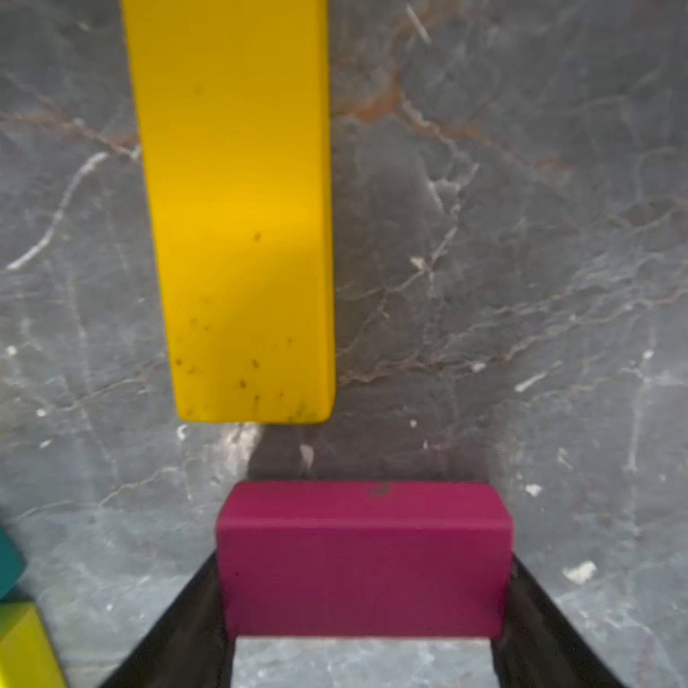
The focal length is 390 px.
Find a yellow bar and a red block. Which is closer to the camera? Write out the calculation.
Yellow bar: pixel (227, 63), depth ≈ 5.7 cm
Red block: pixel (342, 560), depth ≈ 7.9 cm
Depths: 5.7 < 7.9
Closer: yellow bar
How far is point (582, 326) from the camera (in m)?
0.083
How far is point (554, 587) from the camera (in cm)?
9.8
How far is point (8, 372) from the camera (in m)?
0.087
